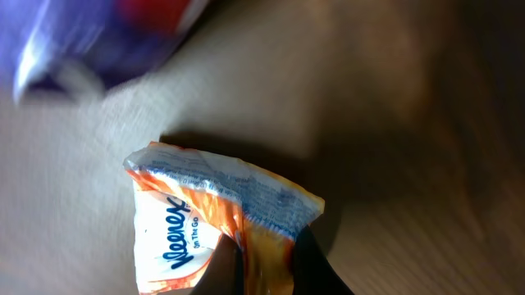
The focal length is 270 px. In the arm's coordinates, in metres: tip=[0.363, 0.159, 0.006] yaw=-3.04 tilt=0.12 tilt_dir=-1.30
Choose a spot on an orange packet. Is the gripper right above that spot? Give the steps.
Orange packet: pixel (235, 201)
Spot straight below the gripper: (260, 216)
Gap right in the image ≈ -0.007 m
Gap up in the image ≈ 0.022 m
Image right, in the arm's axes = (cos(yaw), sin(yaw)) = (cos(-3.04), sin(-3.04)) = (-0.995, -0.101)
Image up, in the arm's axes = (-sin(yaw), cos(yaw)) = (0.101, -0.995)
Move = gap right × image right + gap up × image up = -0.007 × (-0.995, -0.101) + 0.022 × (0.101, -0.995) = (0.009, -0.021) m
Target = tip + move = (0.363, 0.159) + (0.009, -0.021) = (0.372, 0.138) m
Distance to move = √(0.009² + (-0.021)²) = 0.023 m
Lined up (within 0.02 m)? 0.023 ≥ 0.02, so no
